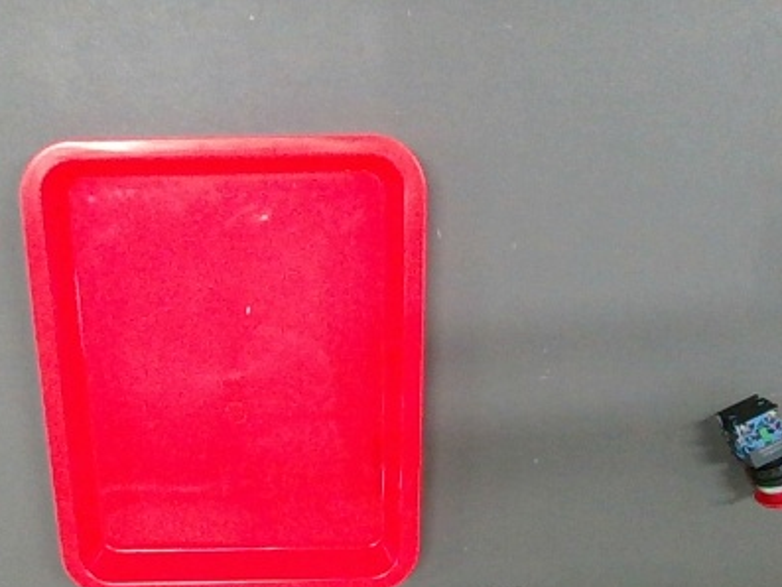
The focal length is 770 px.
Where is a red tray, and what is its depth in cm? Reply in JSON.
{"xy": [225, 365], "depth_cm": 55.6}
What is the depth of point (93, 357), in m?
0.553
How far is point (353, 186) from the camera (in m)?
0.522
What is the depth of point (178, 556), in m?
0.593
